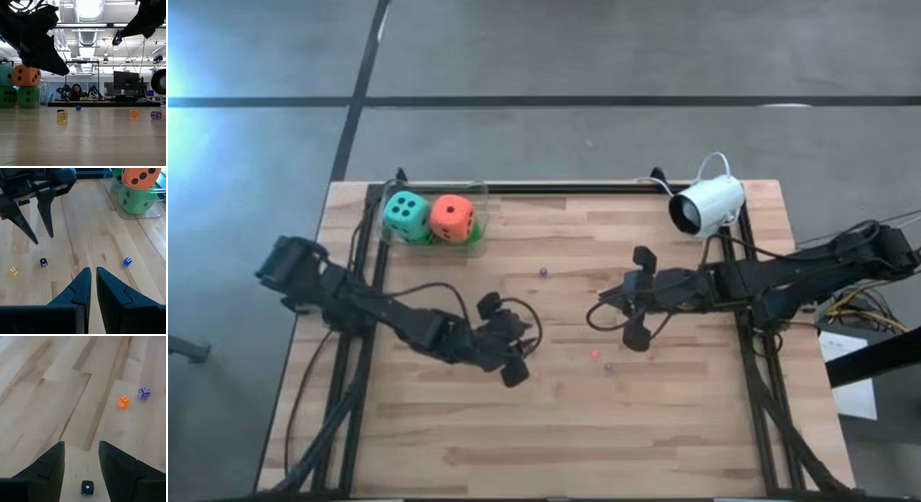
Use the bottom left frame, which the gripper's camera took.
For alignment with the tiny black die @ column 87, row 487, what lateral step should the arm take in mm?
Maybe 9 mm right.
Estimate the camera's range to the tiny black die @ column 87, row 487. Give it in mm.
Roughly 163 mm.
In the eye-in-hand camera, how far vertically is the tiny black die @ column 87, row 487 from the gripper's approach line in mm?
69 mm down.
